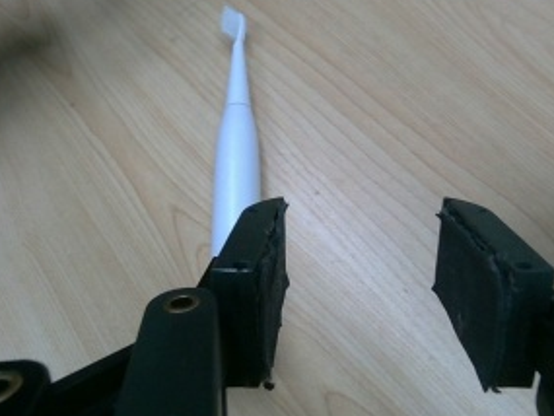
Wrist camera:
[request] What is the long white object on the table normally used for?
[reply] It is normally used for cleaning teeth.
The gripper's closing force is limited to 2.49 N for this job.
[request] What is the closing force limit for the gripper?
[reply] The gripper's closing force limit is 2.49 N.
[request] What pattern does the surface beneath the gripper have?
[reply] Light wood grain
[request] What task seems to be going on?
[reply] Reaching to pick up a toothbrush
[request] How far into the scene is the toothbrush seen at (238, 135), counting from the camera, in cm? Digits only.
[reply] 23.2
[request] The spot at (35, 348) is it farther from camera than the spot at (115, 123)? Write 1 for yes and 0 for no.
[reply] 0
